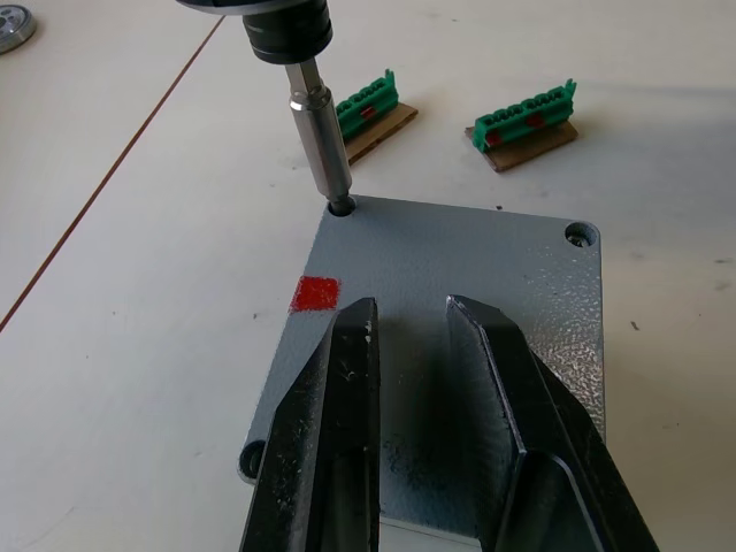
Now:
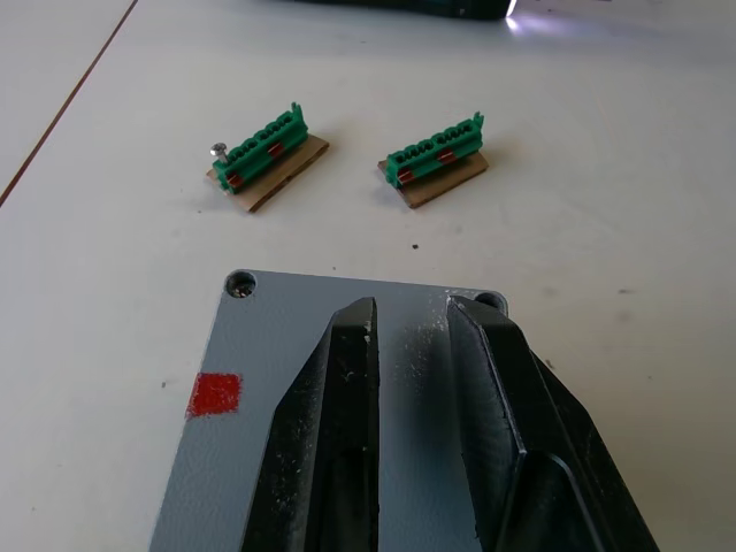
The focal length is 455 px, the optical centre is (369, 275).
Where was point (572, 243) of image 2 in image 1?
[664, 211]
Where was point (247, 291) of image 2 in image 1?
[348, 211]
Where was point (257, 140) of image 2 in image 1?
[351, 103]
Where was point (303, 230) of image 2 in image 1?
[390, 188]
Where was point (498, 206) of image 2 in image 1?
[586, 173]
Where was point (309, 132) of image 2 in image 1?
[399, 100]
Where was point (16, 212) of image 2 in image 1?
[135, 163]
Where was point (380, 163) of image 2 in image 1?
[467, 129]
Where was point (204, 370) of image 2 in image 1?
[306, 274]
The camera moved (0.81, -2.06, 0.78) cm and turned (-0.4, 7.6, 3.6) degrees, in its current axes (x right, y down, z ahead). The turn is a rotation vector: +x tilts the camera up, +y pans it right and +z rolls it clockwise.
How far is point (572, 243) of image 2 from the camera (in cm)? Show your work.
In image 1: (664, 211)
Lens distortion: small
With the camera's turn undone = (664, 211) rotated by (0.4, -7.6, -3.6) degrees = (581, 197)
Shift in y = 197 - 243 = -46 px
Pixels from centre = 197 - 275 = -78 px
Depth = (focal length · move down - pixels from centre · move ahead) / shift = (455 · (-2.06) - (-78) · 0.78) / (-46) = (-937.3 - (-60.84)) / (-46) = -876.46 / (-46) = 19.1 cm
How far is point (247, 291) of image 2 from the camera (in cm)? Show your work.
In image 1: (348, 211)
Lens distortion: small
With the camera's turn undone = (348, 211) rotated by (0.4, -7.6, -3.6) degrees = (283, 210)
Shift in y = 210 - 291 = -81 px
Pixels from centre = 210 - 275 = -65 px
Depth = (focal length · move down - pixels from centre · move ahead) / shift = (455 · (-2.06) - (-65) · 0.78) / (-81) = (-937.3 - (-50.7)) / (-81) = -886.6 / (-81) = 10.9 cm
